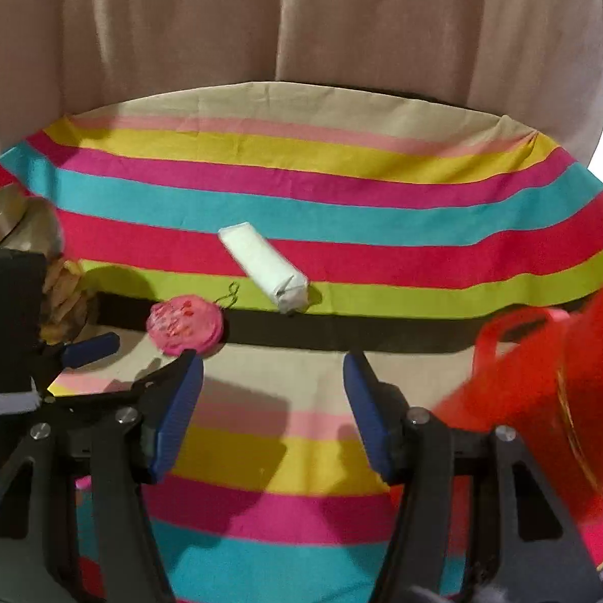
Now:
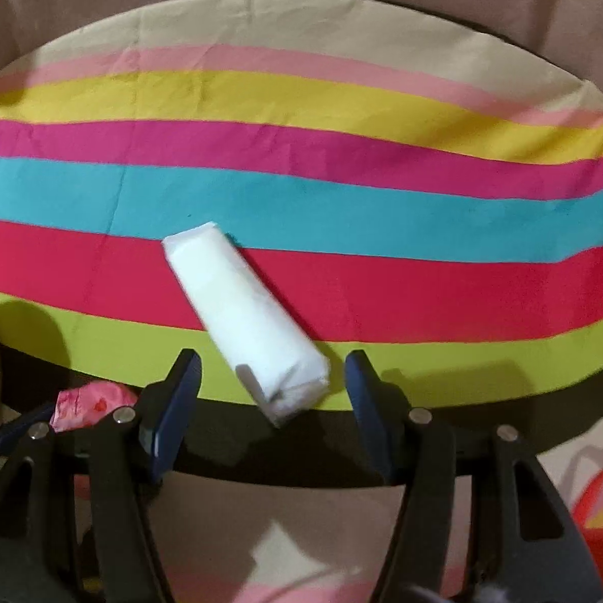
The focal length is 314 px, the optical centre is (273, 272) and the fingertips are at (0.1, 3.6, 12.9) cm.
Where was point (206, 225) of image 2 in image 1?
[244, 224]
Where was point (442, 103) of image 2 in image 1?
[385, 151]
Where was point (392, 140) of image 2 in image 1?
[353, 176]
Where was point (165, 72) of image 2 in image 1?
[216, 133]
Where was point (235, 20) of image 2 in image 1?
[258, 103]
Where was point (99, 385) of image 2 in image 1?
[183, 299]
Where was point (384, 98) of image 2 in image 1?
[347, 151]
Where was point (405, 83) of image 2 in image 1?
[361, 140]
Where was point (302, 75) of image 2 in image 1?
[298, 138]
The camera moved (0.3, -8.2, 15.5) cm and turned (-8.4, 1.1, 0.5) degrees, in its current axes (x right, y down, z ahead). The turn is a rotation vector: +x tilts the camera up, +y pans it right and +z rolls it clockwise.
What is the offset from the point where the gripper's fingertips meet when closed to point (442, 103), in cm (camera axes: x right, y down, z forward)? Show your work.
Same point in image 1: (385, 151)
Lens distortion: too large to triangulate
Estimated depth ≈ 21.3 cm
Right of the camera ≈ 14.6 cm
Down from the camera ≈ -14.6 cm
Offset = (right, down, depth) - fingertips = (14.6, -14.6, 21.3) - (0.1, 3.6, 12.9) = (14.5, -18.2, 8.4) cm
Between the fingers? no
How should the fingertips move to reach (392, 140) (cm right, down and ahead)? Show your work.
Same point in image 1: (353, 176)
Lens distortion: too large to triangulate
Estimated depth ≈ 23.3 cm
Right of the camera ≈ 9.9 cm
Down from the camera ≈ -11.0 cm
Offset = (right, down, depth) - fingertips = (9.9, -11.0, 23.3) - (0.1, 3.6, 12.9) = (9.8, -14.6, 10.4) cm
Between the fingers? no
